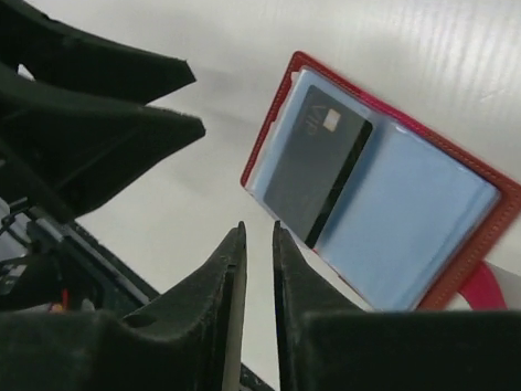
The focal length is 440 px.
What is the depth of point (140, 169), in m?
0.228
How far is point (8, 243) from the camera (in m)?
0.647
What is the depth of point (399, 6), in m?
0.229
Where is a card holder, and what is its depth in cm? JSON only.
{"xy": [396, 205], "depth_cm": 23.3}
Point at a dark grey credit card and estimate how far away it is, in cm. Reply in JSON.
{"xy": [330, 134], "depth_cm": 25.3}
